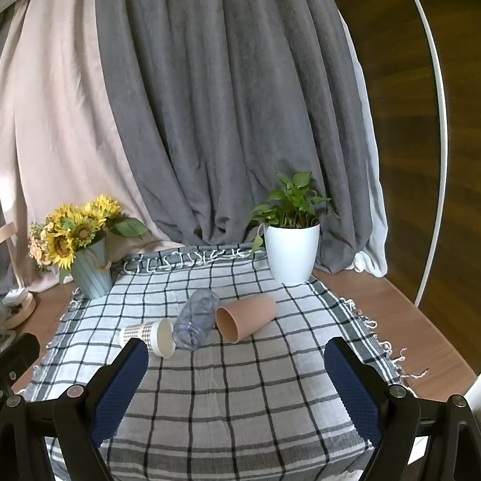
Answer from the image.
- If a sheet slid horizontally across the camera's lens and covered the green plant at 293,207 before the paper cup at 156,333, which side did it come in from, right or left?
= right
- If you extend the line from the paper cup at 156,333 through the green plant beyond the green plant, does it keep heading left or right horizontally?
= right
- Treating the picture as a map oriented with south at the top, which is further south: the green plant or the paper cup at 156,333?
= the green plant
